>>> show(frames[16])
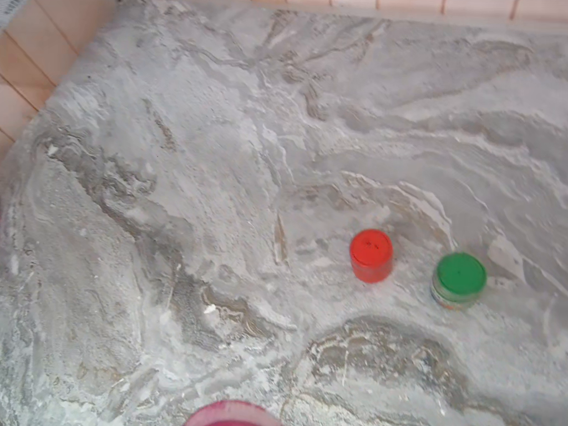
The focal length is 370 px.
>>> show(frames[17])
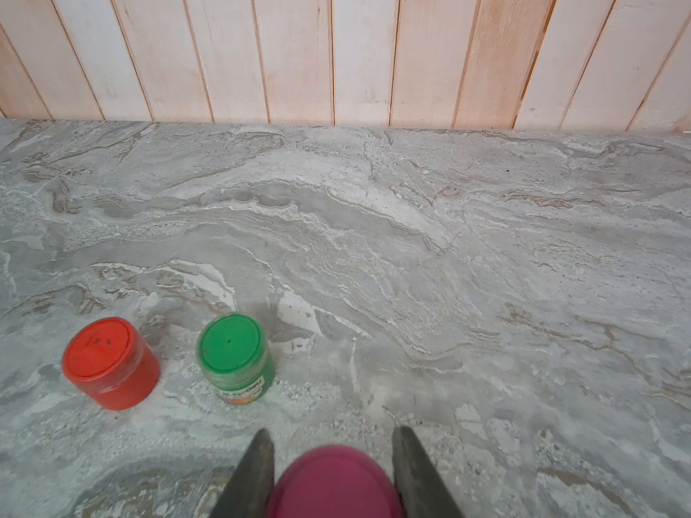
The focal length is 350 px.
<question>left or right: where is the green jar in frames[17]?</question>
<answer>left</answer>
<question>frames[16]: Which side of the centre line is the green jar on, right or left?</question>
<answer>right</answer>
